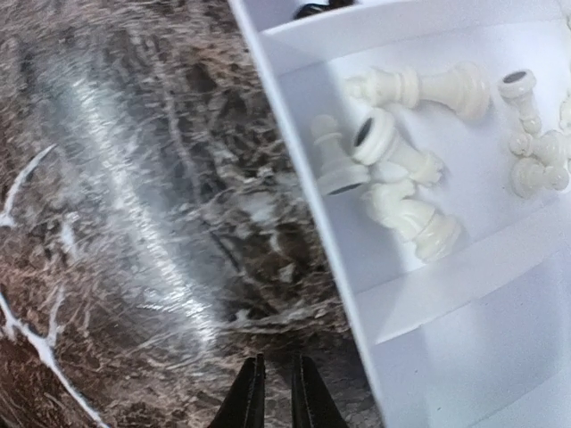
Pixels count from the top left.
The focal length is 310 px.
Q1. Identify the one closer to the camera: the surface at 225,224 or the surface at 465,291. Reply in plain English.
A1. The surface at 465,291 is the nearer one.

Q2. Identify the one closer to the camera: the surface at 104,402 or the surface at 308,54. Reply in plain English.
A2. The surface at 308,54 is the nearer one.

Q3. Distance of the surface at 484,160 from the lens? Reply in plain English.
A3. The depth is 9.5 cm.

